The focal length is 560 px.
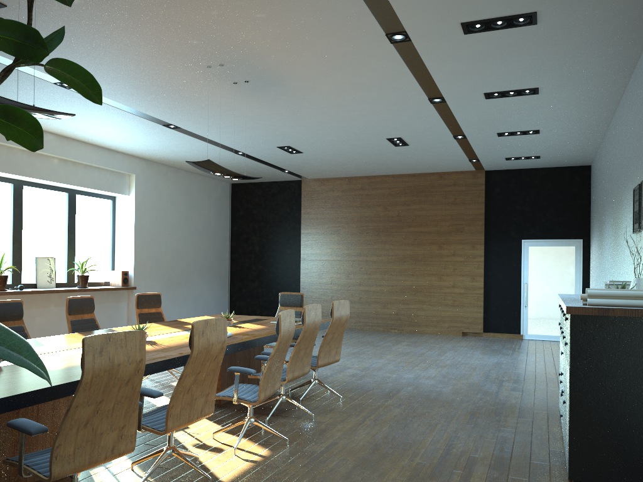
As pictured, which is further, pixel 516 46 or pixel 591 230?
pixel 591 230

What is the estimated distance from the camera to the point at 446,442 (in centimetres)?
476

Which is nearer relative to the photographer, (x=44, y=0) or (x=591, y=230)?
(x=44, y=0)

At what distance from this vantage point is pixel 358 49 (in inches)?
224

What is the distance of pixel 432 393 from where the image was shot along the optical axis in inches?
261

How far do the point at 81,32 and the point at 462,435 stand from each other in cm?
519

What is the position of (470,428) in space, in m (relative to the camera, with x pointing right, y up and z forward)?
(1.39, -1.51, 5.19)

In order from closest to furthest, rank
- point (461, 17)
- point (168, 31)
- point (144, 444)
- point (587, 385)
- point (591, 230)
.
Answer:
point (587, 385)
point (144, 444)
point (461, 17)
point (168, 31)
point (591, 230)

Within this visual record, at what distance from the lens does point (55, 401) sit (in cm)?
392

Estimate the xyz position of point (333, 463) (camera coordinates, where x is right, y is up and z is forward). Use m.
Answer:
(0.09, -1.49, 4.20)

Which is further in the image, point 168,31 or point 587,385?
point 168,31

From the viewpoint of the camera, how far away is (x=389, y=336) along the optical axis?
12.3 meters

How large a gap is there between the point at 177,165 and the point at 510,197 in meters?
7.36

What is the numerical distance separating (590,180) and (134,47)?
959 cm

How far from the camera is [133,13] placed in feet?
16.2

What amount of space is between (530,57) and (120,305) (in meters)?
8.77

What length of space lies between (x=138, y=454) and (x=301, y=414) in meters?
1.76

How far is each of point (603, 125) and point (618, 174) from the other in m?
1.52

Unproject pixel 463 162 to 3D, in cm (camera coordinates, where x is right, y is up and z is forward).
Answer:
(296, 216, 1156)

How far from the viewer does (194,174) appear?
13325mm

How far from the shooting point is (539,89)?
6840 mm

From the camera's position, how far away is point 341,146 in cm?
1017

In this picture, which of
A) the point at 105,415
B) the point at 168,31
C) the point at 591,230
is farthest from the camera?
the point at 591,230
